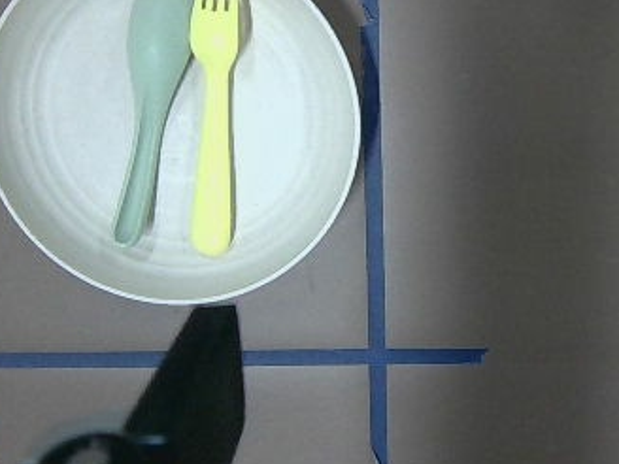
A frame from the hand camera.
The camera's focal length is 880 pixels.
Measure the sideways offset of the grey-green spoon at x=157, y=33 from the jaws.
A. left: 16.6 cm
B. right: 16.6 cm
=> A
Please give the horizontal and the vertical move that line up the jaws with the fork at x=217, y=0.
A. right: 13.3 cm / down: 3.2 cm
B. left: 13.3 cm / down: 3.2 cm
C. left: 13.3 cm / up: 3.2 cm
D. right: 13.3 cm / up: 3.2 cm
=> C
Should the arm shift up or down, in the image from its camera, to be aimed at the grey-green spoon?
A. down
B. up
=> B
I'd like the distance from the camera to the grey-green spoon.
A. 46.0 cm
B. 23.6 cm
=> A
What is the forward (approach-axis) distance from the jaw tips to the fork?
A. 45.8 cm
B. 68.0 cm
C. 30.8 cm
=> C
